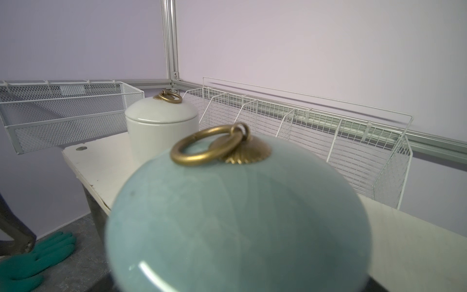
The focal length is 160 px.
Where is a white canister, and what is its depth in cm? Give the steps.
Location: (161, 119)
Edge pixels: (129, 138), (189, 103)
Apparent size = sqrt((189 - 129)^2 + (138 - 103)^2) = 69 px
Actual size: about 7.0 cm
Depth = focal length * actual size / apparent size = 160 * 7.0 / 69 = 16.2 cm
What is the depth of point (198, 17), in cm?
54.7
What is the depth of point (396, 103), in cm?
31.2
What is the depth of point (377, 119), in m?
0.335
